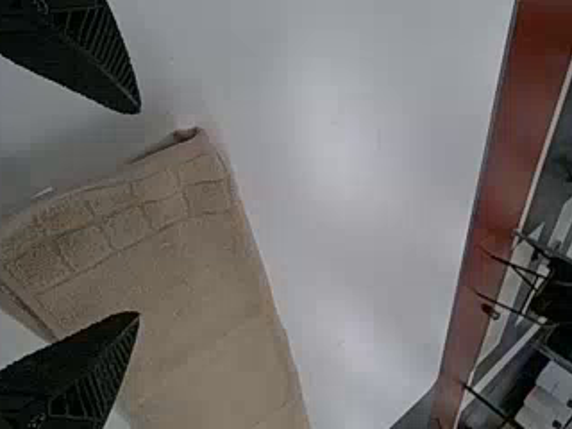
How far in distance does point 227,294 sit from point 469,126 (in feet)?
1.203

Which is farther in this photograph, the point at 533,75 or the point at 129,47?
the point at 533,75

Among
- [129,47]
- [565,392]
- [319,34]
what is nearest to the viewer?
[129,47]

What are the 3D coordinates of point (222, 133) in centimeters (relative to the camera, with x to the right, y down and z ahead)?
(-4.6, -6.0, 28.5)

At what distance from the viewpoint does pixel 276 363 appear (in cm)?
45.8

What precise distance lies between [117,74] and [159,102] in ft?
0.319

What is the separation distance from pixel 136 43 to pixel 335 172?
0.695 ft

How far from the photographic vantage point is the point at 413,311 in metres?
0.662

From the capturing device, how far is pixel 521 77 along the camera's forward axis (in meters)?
2.143

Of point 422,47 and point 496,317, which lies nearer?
point 422,47

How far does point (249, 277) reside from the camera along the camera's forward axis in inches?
14.75

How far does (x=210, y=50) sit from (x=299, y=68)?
0.250 ft

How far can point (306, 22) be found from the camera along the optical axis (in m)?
0.283

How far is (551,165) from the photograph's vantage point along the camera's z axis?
2994 millimetres

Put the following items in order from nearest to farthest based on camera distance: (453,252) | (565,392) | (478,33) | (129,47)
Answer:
(129,47) → (478,33) → (453,252) → (565,392)

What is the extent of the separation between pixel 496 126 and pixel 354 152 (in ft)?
7.283

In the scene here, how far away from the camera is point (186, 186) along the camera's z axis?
0.287 metres

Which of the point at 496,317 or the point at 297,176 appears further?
the point at 496,317

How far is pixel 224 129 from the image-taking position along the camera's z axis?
0.935 ft

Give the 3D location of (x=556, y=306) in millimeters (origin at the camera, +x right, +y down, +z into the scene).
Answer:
(2156, 734, 3004)

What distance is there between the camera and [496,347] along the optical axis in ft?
15.676

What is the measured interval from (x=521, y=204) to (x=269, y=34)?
334.9 cm

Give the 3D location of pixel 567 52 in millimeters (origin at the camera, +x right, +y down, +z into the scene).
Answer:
(1745, -1003, 2328)
